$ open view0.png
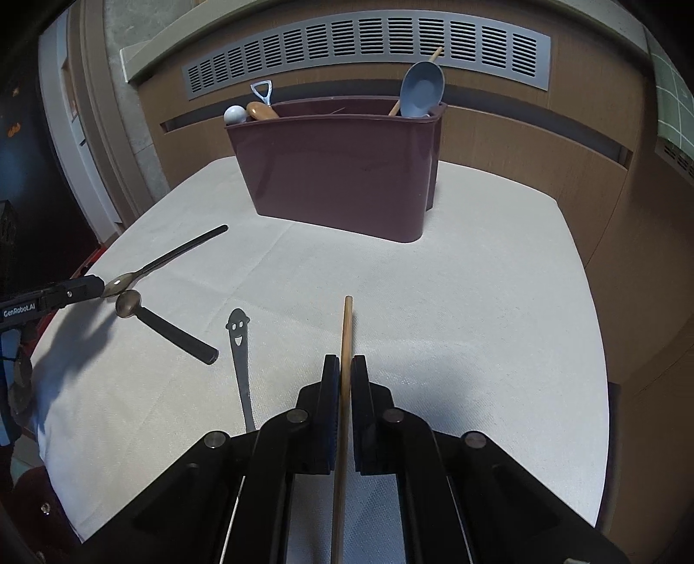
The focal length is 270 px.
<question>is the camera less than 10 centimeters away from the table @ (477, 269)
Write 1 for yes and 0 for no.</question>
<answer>0</answer>
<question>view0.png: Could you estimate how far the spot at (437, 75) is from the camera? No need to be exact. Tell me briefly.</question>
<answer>That's 15 centimeters.</answer>
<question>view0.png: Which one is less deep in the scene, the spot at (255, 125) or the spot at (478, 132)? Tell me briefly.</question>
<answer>I'd say the spot at (255, 125).</answer>
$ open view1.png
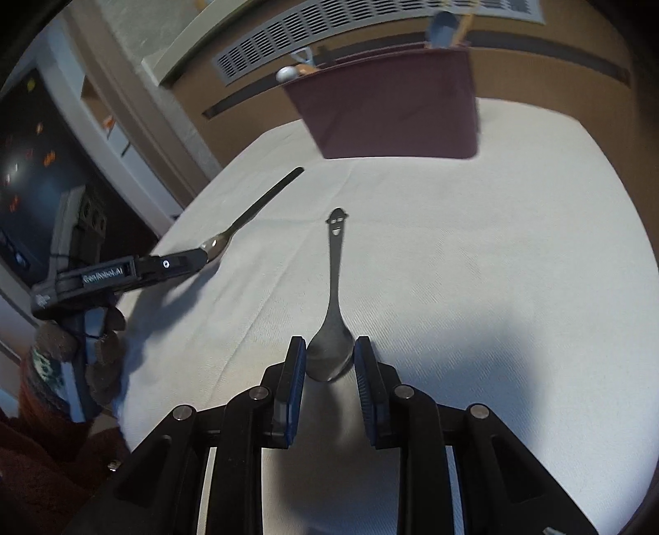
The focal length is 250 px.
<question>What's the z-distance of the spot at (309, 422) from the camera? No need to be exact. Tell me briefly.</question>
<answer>11 centimeters from the camera.</answer>
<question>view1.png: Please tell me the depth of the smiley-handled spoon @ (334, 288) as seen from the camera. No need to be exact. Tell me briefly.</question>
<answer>Roughly 16 centimeters.</answer>
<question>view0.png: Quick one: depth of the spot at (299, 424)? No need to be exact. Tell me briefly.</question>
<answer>About 8 centimeters from the camera.</answer>
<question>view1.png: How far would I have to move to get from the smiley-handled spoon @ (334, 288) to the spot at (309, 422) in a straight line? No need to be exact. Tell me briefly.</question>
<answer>About 8 centimeters.</answer>
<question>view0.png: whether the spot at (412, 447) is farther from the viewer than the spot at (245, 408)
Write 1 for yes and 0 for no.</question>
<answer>0</answer>
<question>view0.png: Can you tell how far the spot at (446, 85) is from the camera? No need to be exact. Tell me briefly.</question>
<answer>Close to 24 centimeters.</answer>
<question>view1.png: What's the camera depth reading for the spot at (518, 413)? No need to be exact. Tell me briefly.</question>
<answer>Looks like 8 centimeters.</answer>
